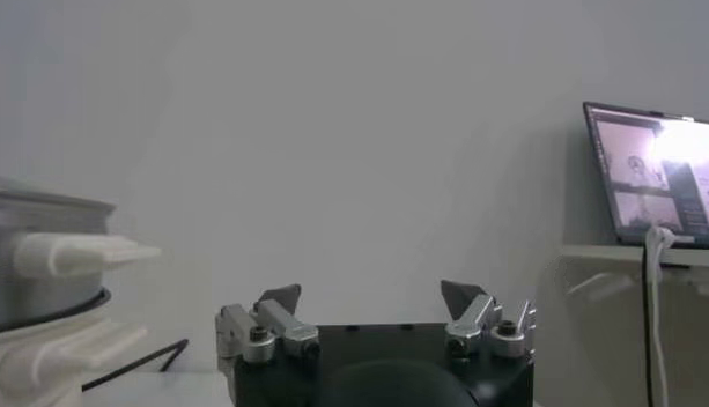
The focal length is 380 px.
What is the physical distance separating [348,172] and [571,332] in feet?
1.63

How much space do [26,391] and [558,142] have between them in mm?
784

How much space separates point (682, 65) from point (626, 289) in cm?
53.3

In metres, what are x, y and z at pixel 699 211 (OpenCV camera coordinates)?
(0.590, 0.013, 0.636)

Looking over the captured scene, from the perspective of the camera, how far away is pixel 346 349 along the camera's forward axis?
0.15m

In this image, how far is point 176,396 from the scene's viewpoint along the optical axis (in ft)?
1.55

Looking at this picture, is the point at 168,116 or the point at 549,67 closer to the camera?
the point at 168,116

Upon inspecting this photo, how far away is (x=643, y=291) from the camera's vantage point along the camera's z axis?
0.45 m

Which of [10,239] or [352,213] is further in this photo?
[352,213]

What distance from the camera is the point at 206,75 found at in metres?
0.60

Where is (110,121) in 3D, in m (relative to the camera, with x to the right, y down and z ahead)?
(-0.361, -0.121, 0.574)

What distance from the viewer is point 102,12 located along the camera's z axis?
57.7 cm

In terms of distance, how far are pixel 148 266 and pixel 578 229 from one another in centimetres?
74.1

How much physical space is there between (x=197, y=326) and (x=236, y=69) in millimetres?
403

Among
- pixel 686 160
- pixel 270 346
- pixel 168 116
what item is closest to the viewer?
pixel 270 346

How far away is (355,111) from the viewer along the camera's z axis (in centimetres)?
64.8

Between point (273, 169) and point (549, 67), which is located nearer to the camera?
point (273, 169)

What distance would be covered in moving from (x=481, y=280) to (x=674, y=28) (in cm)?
67.4

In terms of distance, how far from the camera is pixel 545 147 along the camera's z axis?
70.5 cm

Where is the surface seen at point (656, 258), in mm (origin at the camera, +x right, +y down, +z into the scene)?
(364, 66, 449)

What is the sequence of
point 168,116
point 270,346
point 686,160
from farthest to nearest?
1. point 686,160
2. point 168,116
3. point 270,346

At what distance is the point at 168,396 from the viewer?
0.47m

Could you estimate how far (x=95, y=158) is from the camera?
0.57 meters
